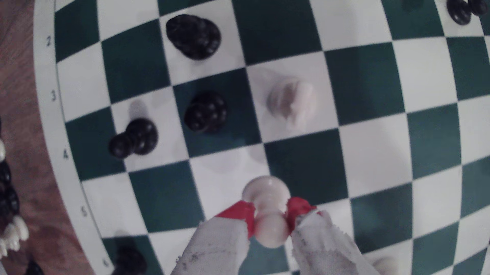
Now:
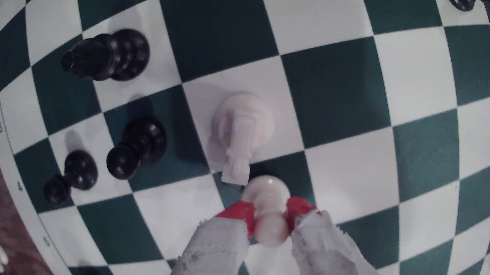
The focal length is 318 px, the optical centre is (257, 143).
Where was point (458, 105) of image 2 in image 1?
[458, 100]
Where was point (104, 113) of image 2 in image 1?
[173, 86]
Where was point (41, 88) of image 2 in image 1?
[109, 61]
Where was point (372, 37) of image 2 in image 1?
[391, 43]
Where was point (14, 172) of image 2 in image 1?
[63, 139]
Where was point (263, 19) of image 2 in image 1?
[311, 23]
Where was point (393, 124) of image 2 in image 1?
[406, 111]
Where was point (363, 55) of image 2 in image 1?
[384, 55]
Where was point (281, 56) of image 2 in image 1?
[324, 51]
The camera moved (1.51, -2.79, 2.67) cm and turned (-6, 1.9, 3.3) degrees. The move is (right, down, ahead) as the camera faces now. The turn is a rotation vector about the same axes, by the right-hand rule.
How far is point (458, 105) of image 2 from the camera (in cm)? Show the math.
Match in image 1: (458, 100)
Lens distortion: too large to triangulate
Estimated depth ≈ 11.4 cm
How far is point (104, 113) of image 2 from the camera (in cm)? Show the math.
Match in image 1: (173, 86)
Lens distortion: too large to triangulate
Estimated depth ≈ 11.6 cm
